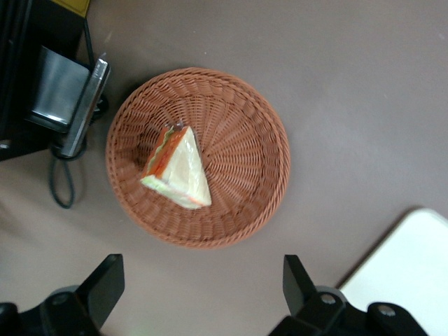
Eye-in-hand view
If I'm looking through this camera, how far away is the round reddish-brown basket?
Roughly 0.485 m
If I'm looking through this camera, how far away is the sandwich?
Roughly 0.385 m
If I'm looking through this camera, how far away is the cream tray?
Roughly 0.517 m
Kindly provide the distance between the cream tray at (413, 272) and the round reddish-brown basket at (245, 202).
Roughly 0.354 m
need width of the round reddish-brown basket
Roughly 0.289 m
